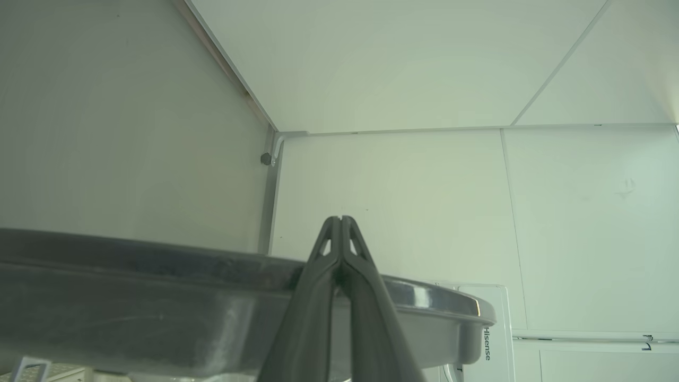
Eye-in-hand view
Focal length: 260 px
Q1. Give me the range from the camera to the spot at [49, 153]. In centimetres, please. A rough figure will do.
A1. 47 cm

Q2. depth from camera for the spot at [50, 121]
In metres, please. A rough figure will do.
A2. 0.47 m

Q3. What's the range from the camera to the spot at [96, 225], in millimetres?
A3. 549 mm

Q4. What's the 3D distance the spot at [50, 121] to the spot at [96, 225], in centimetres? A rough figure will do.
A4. 23 cm

